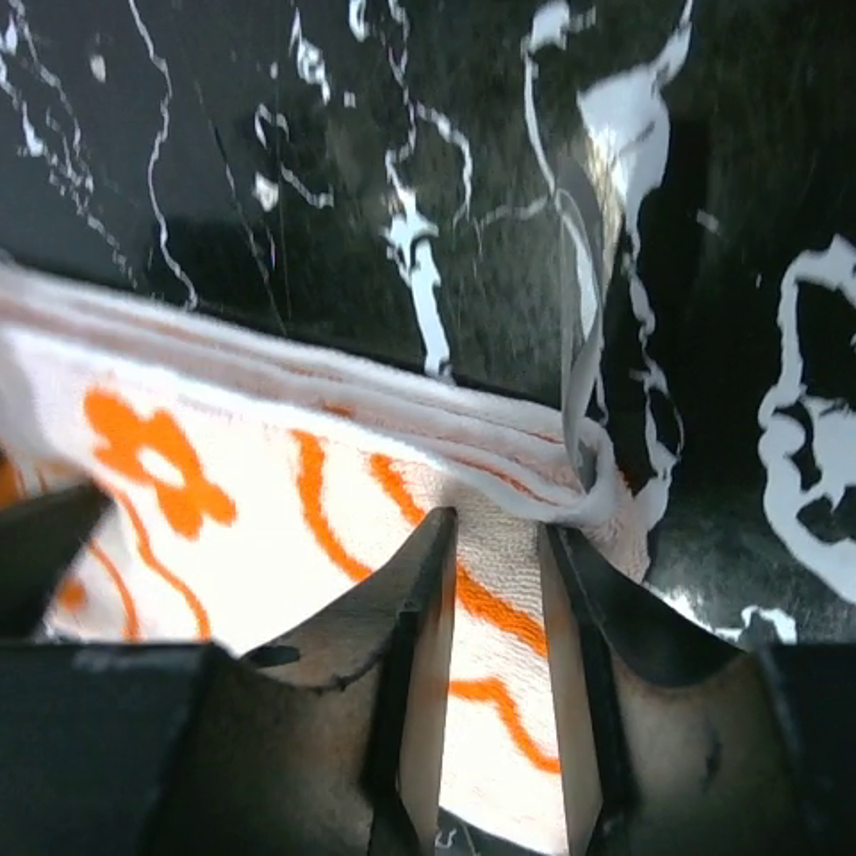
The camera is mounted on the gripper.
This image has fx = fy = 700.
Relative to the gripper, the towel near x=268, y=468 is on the left.
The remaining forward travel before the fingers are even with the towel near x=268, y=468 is 2.2 centimeters.
